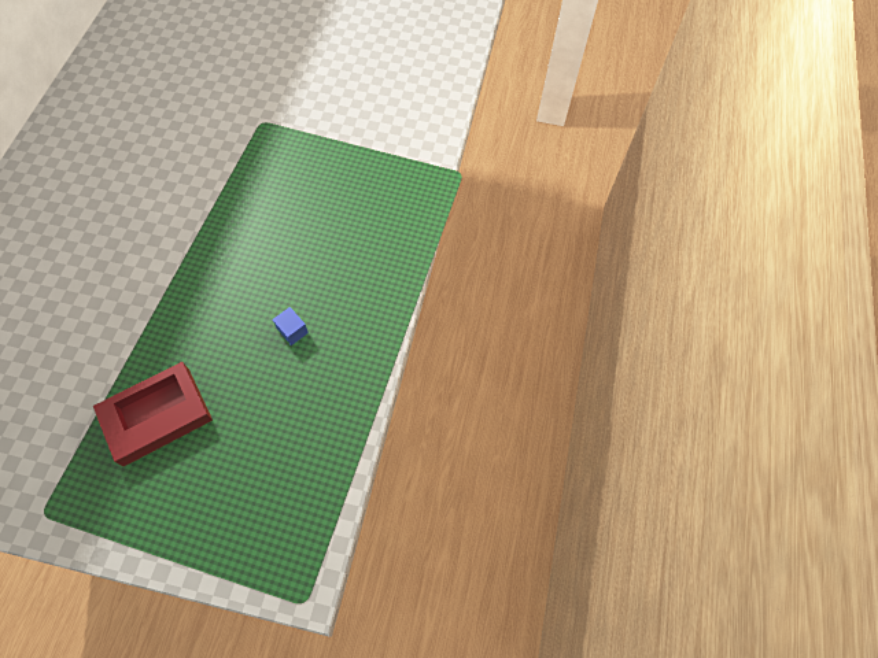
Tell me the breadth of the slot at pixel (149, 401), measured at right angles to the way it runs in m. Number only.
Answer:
0.04
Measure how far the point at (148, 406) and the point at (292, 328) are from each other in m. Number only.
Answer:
0.20
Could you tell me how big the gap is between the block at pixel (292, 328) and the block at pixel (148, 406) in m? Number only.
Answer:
0.12
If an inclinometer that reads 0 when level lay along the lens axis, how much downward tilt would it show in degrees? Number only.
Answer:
65
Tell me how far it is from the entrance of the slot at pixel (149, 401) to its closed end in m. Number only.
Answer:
0.02
